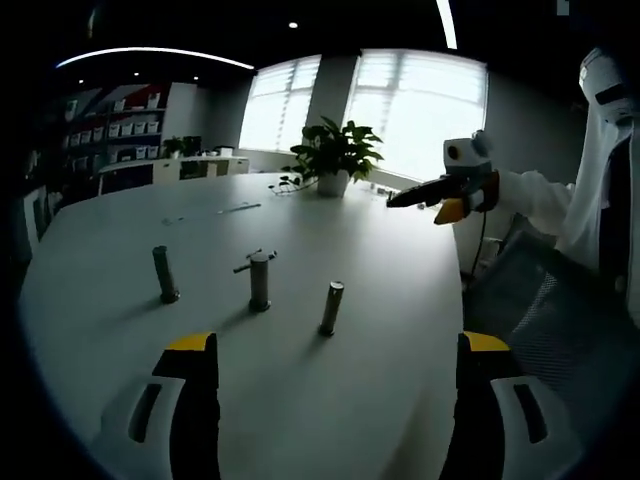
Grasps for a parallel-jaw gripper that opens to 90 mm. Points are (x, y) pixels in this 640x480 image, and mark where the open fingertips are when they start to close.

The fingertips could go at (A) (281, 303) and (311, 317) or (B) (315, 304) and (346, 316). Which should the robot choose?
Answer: B

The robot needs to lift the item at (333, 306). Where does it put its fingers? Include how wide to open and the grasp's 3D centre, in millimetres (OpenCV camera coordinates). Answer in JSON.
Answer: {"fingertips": [[325, 299], [339, 320]], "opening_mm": 32, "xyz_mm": [-3, 64, 204]}

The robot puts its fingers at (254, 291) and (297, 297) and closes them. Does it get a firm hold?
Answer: No

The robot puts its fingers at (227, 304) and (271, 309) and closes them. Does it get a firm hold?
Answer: No

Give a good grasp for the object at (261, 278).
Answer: [[238, 279], [276, 284]]

